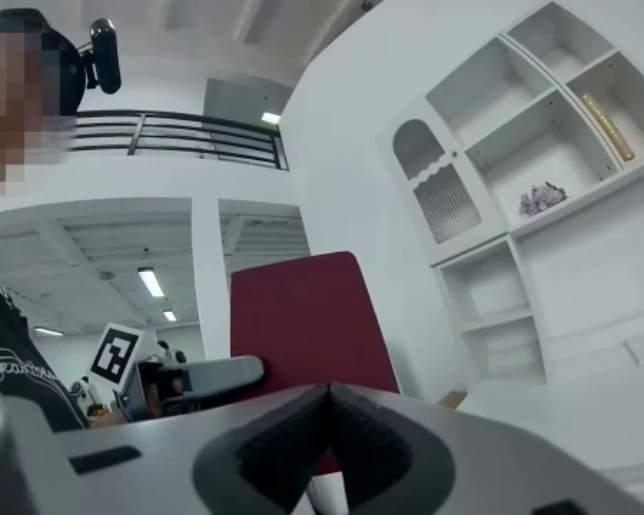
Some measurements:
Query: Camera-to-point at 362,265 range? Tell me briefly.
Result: Estimated at 4.6ft.
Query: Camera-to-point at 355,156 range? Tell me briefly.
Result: Estimated at 4.7ft.
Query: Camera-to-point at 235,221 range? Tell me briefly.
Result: Estimated at 7.3ft.
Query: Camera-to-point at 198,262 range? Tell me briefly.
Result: Estimated at 4.6ft.
